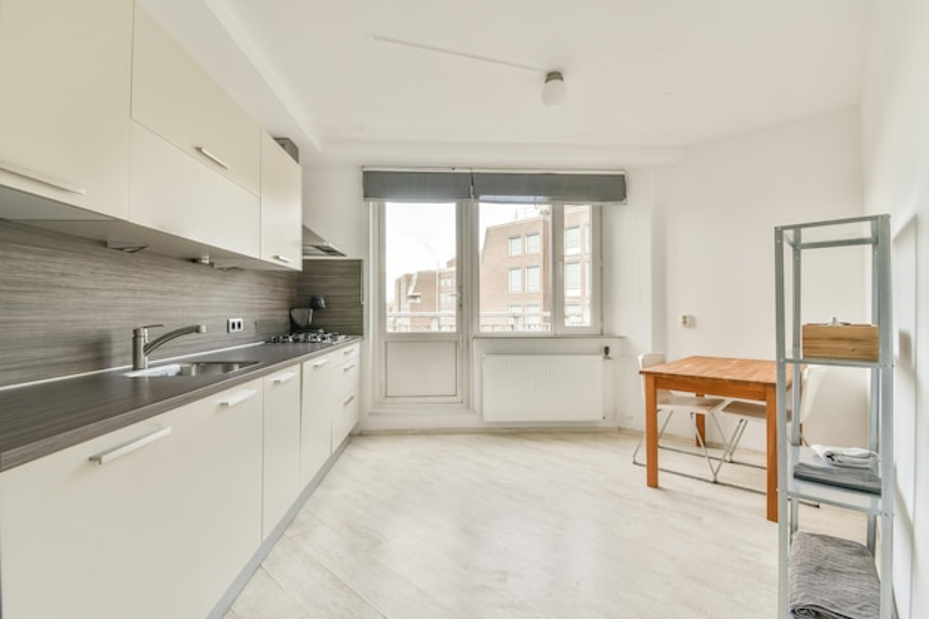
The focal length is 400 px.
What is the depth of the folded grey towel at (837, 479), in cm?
141.0
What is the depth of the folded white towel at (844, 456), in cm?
152.2
